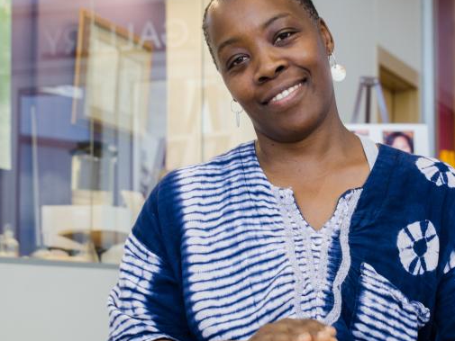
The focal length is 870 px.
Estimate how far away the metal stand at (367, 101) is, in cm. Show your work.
Endpoints: (369, 75), (369, 123)
Real span ≈ 23.3 cm
Span in pixels = 123 - 75 = 48 px
Distance from the camera = focal length · real span / span in pixels = 870 · 23.3 / 48 = 422.3 cm
